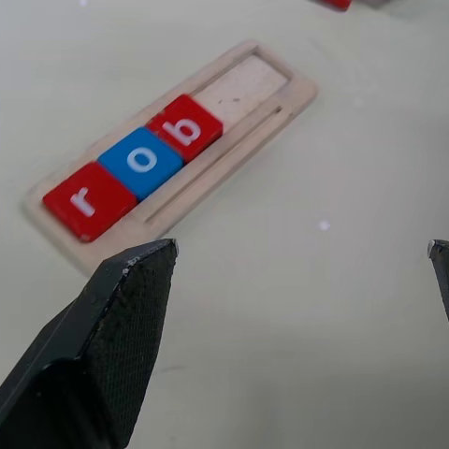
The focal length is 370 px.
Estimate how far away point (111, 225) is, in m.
0.179
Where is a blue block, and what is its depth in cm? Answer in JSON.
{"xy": [140, 161], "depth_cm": 18.9}
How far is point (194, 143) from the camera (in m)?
0.197
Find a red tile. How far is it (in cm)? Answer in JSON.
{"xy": [90, 200], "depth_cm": 17.6}
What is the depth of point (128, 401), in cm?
7.0
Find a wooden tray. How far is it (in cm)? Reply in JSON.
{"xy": [248, 88], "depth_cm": 22.6}
